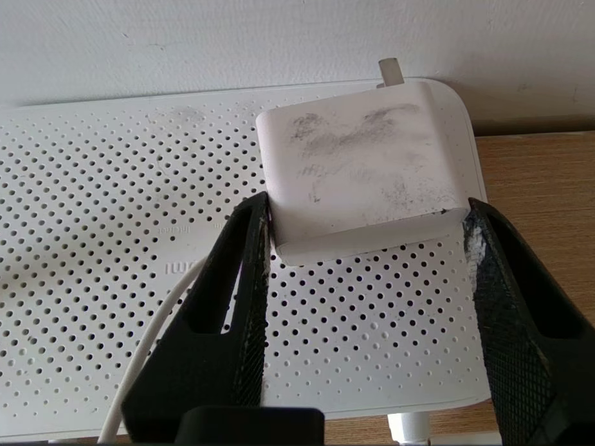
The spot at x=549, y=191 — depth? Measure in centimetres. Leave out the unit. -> 21.0
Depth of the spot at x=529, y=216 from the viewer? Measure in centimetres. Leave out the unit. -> 20.6
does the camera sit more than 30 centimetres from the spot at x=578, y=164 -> no
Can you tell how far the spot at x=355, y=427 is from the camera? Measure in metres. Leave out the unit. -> 0.175
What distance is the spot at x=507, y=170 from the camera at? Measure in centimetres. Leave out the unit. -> 21.8
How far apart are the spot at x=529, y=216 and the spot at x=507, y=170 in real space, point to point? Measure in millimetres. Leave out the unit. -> 29
